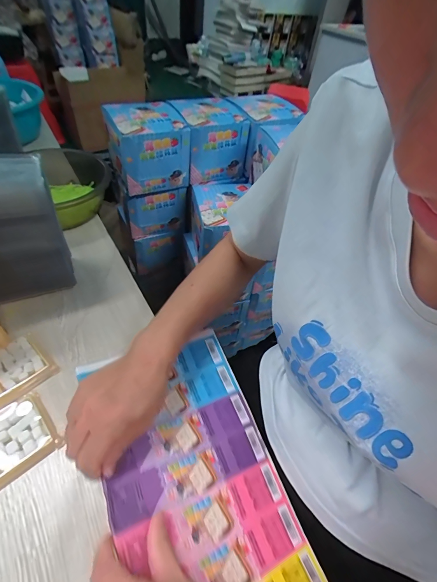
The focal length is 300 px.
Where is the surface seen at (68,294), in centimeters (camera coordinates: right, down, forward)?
(-24.7, 0.5, 49.7)

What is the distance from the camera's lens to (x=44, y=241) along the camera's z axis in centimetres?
42.6

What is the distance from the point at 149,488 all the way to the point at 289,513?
0.148 metres

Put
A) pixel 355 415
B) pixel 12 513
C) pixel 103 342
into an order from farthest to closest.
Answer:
pixel 103 342, pixel 12 513, pixel 355 415

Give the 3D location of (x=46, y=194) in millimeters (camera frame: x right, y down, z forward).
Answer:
(-219, -123, 384)

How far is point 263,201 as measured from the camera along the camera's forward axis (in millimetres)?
325

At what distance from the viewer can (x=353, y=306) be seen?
239 mm

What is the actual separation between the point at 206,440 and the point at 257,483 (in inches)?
2.70

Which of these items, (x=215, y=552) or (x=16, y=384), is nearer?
(x=215, y=552)

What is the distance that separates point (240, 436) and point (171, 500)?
0.098 metres

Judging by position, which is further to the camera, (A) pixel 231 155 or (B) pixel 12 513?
(A) pixel 231 155

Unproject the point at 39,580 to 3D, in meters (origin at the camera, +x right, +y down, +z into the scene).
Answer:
(-0.161, 0.260, 0.271)

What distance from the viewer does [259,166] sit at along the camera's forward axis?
0.687 m

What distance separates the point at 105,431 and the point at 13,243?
0.298m

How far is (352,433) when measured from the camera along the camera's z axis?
0.234 meters

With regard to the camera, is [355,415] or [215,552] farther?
[215,552]

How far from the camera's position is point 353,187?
0.222 m

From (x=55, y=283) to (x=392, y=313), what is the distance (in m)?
0.462

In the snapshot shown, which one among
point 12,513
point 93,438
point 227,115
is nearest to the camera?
point 93,438

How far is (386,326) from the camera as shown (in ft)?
0.737

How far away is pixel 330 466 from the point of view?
298 mm

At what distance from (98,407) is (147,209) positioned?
0.565 m

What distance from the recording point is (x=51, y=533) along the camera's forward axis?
0.960 feet
